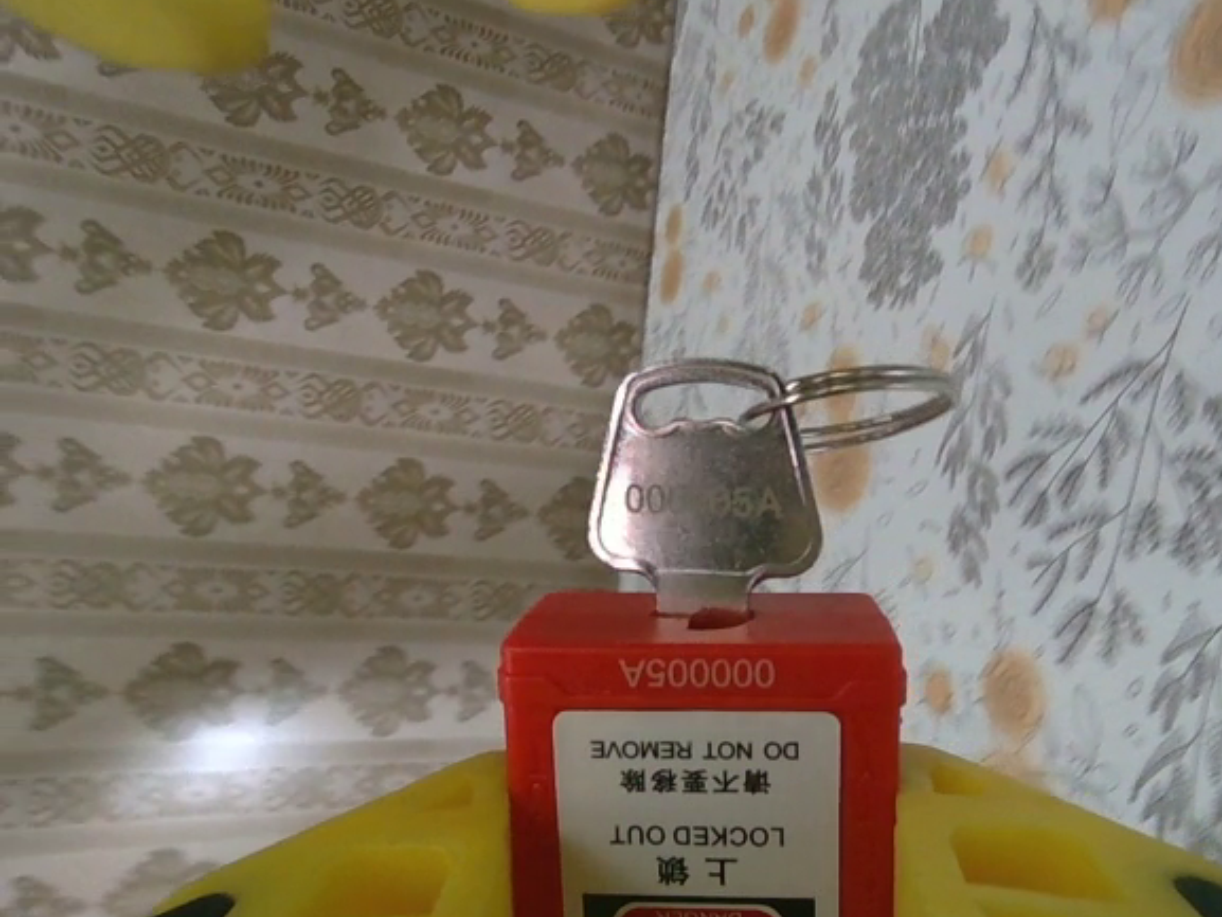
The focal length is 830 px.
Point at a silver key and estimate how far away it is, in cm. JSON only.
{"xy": [704, 502], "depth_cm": 8.7}
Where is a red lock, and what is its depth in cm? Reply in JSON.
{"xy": [704, 776], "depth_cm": 7.6}
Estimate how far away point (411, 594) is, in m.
0.622
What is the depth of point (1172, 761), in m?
0.241
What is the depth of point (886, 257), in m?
0.384
